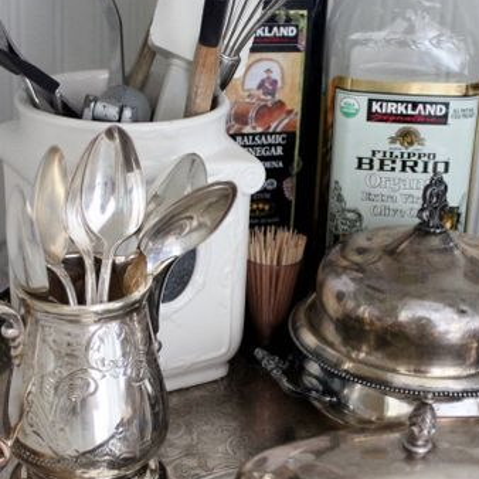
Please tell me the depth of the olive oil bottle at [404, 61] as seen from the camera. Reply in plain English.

Relative to the camera, the olive oil bottle at [404, 61] sits at a depth of 121.4 centimetres.

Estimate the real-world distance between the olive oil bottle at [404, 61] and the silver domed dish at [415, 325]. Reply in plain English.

The estimated distance from the silver domed dish at [415, 325] to the olive oil bottle at [404, 61] is 23.8 centimetres.

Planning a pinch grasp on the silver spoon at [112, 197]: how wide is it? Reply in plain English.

The silver spoon at [112, 197] is approximately 3.5 centimetres in width.

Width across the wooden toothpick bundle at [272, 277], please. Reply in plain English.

The real-world width of the wooden toothpick bundle at [272, 277] is close to 3.2 centimetres.

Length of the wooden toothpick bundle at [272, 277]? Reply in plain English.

Tip to tip, the wooden toothpick bundle at [272, 277] measures about 7.7 centimetres.

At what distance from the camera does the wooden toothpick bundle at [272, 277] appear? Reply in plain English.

From the lens, the wooden toothpick bundle at [272, 277] is about 117.7 centimetres away.

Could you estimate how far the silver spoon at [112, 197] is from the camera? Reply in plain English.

From the viewpoint of this photo, the silver spoon at [112, 197] is 97.3 centimetres away.

